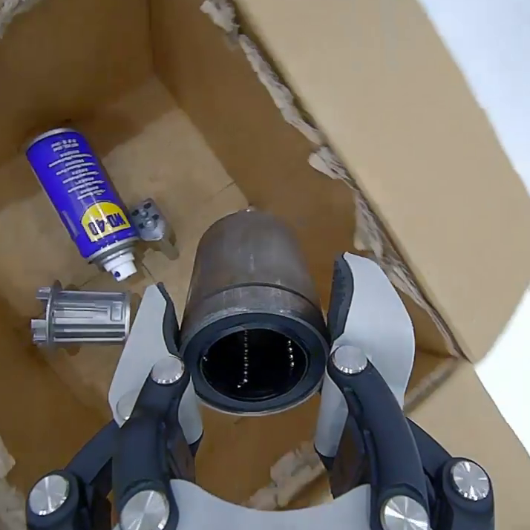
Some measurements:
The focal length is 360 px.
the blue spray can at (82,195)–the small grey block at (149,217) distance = 5.2 centimeters.
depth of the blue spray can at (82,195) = 26.1 centimeters.
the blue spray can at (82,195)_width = 4.3 centimeters.
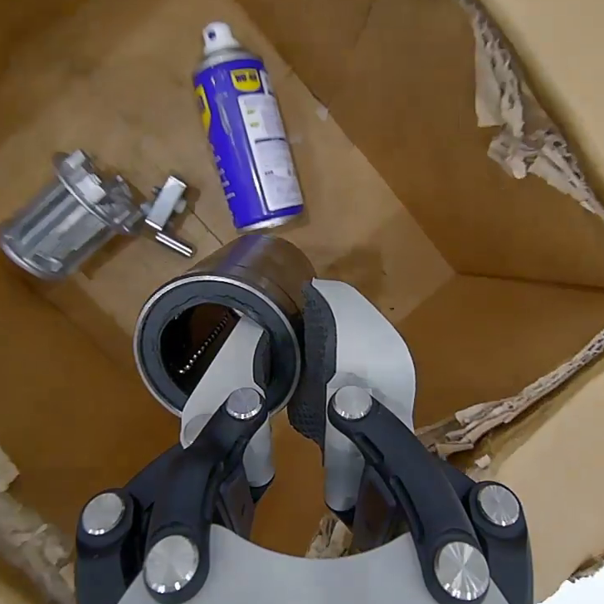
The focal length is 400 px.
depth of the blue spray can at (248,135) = 22.3 centimeters.
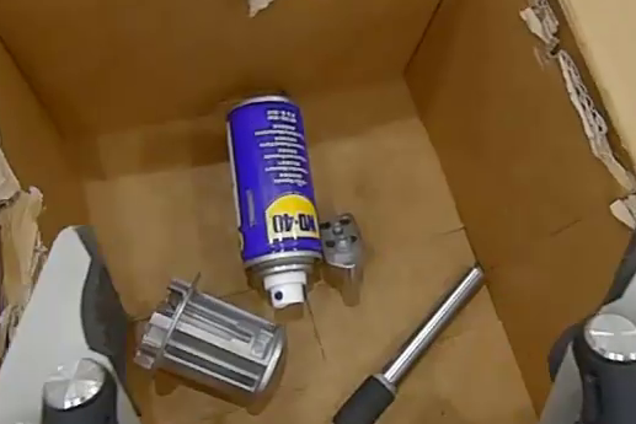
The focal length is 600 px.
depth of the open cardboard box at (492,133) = 32.7 centimeters.
